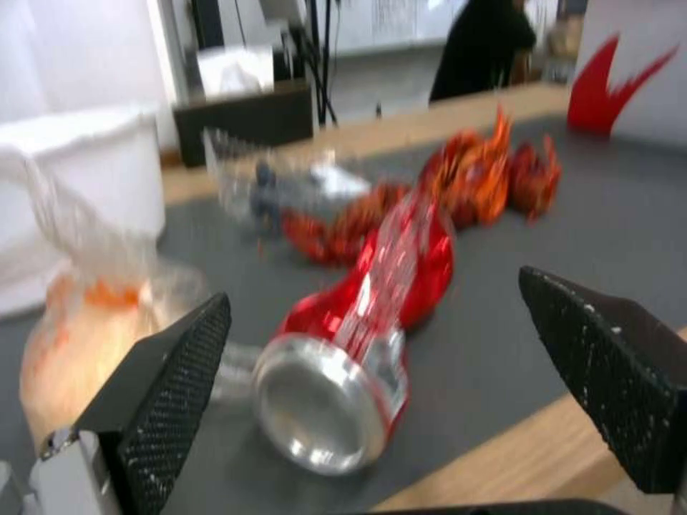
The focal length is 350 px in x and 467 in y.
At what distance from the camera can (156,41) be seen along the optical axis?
55.9 centimetres

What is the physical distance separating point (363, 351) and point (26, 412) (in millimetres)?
147

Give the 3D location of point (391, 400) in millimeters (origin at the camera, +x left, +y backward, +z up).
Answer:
(-18, -131, -39)

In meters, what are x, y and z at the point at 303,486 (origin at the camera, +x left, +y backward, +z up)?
(0.017, -0.149, -0.072)

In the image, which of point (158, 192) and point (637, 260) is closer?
point (637, 260)

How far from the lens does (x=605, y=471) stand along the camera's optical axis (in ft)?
0.49

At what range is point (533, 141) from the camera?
0.51m

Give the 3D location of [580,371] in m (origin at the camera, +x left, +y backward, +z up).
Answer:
(-0.062, -0.090, -0.021)

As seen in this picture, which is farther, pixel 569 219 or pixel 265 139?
pixel 265 139

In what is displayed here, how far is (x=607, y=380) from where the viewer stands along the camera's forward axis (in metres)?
0.08

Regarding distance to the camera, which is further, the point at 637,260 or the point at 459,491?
the point at 637,260

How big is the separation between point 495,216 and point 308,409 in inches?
9.85

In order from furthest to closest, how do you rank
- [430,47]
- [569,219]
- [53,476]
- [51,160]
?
[430,47]
[569,219]
[51,160]
[53,476]

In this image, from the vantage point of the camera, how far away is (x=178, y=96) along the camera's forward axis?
0.61 meters

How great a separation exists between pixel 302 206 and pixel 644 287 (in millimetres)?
256

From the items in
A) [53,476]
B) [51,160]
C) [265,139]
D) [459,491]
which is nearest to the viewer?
[53,476]

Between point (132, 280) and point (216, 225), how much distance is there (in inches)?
8.53

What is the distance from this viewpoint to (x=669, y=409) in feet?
0.21

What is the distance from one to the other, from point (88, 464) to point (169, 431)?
20 millimetres

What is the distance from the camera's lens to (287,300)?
254 millimetres

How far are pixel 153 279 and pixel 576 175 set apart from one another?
1.407ft

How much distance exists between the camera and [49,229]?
0.12 m

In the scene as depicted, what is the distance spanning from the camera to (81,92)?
54.9 centimetres
